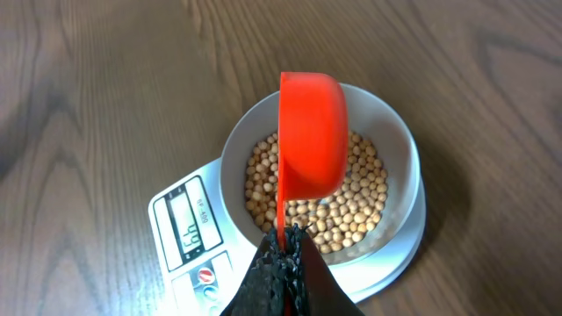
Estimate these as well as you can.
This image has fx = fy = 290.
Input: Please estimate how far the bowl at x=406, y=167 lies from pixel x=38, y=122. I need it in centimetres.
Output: They're about 44.4 centimetres apart.
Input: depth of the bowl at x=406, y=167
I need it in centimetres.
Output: It's 16.9 centimetres away.
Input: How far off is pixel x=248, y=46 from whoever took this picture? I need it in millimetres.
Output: Pixel x=248, y=46 sits about 340 millimetres away.
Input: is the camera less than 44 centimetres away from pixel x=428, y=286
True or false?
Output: True.
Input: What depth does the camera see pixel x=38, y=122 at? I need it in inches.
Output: Somewhere near 14.6 inches.
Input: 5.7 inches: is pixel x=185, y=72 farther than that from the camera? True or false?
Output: True.
